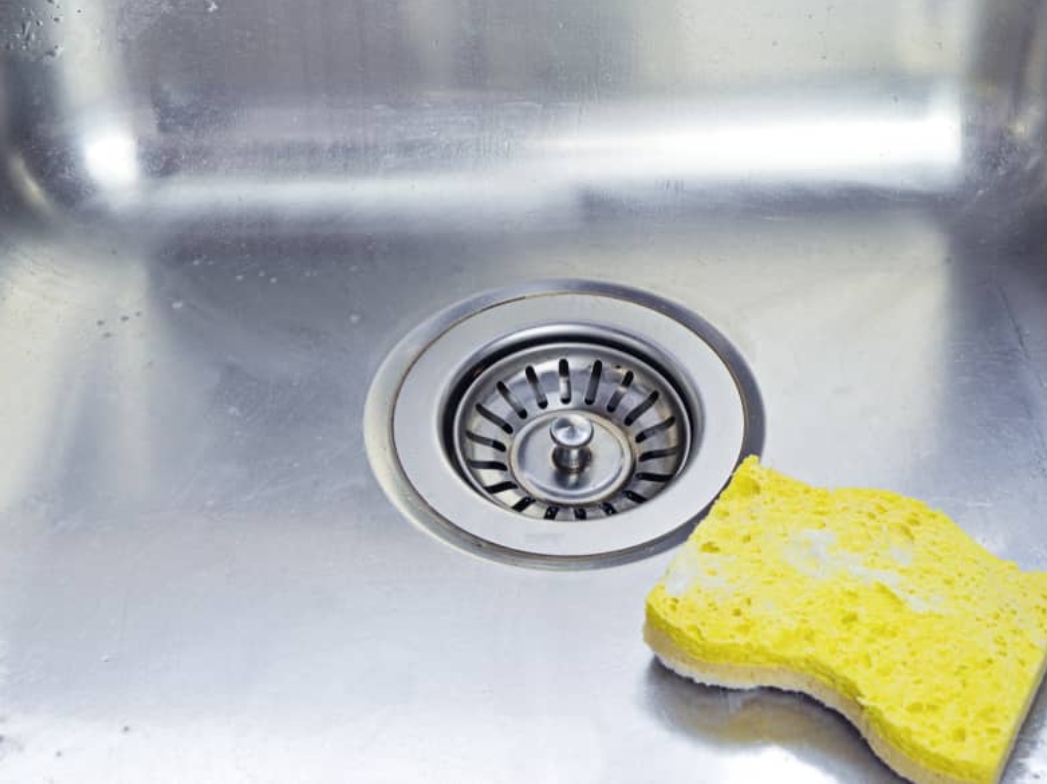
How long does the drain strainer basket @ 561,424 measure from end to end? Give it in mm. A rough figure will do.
approximately 119 millimetres
